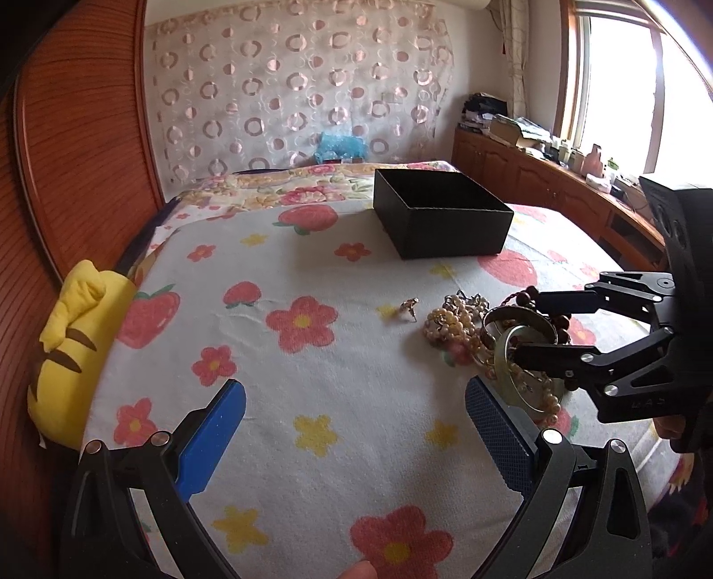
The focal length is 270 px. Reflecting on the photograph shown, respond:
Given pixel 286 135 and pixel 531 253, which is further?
pixel 286 135

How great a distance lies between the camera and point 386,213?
0.988 ft

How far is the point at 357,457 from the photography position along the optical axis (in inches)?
5.35

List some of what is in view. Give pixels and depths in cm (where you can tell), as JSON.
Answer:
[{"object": "wooden wardrobe", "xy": [80, 133]}, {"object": "yellow plush toy", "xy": [71, 352]}, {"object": "wooden cabinet", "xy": [557, 191], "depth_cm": 112.1}, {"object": "small loose earring", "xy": [408, 306], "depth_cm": 21.5}]

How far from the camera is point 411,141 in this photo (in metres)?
1.891

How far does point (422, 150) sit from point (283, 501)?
2359 millimetres

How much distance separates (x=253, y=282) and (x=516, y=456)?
0.783ft

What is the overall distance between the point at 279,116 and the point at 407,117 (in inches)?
38.41

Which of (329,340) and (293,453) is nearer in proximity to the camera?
(293,453)

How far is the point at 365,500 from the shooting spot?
0.117m

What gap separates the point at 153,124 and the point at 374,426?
2.379 m

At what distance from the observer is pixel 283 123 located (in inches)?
64.40

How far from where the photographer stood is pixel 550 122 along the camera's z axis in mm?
1274

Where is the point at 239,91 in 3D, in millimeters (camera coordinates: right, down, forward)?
(-820, -1495, 1372)

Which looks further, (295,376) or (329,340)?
(329,340)

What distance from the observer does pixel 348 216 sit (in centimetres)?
33.8

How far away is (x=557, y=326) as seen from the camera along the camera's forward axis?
174mm

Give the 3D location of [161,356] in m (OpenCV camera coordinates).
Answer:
(-0.155, 0.043, 0.176)
